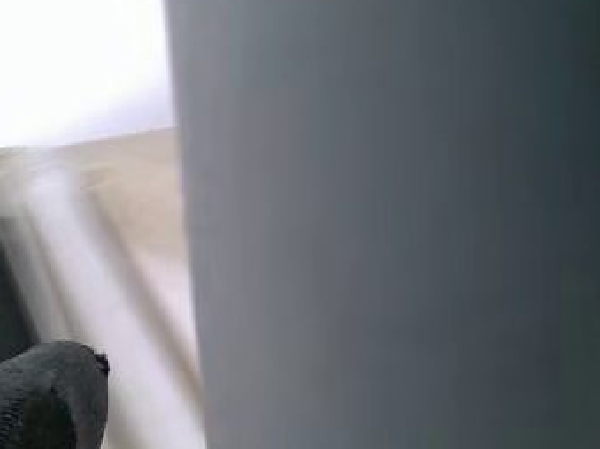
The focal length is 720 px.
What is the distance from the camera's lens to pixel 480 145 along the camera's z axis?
66mm

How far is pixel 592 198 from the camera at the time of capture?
0.06 m

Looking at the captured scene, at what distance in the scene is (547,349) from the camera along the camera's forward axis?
0.223ft

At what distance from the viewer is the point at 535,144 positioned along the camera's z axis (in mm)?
64

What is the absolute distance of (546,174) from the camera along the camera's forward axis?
64 mm

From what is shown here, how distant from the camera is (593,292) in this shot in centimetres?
6.5

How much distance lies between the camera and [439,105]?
6.7cm

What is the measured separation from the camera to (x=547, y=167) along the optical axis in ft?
0.21
